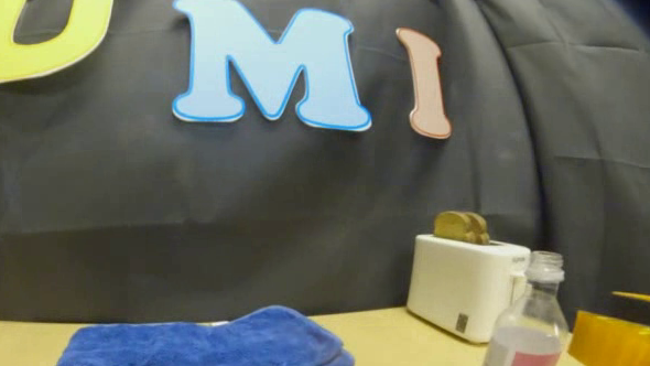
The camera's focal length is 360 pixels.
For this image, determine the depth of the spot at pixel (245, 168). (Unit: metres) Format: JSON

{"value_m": 0.625}

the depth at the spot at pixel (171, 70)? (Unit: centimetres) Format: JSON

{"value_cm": 59.3}

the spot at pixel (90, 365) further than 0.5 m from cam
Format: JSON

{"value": false}

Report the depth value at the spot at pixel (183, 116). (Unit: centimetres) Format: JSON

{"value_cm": 58.8}

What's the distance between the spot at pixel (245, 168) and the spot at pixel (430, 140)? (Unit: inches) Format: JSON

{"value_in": 17.7}

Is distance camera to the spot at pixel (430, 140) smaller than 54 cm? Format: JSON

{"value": false}

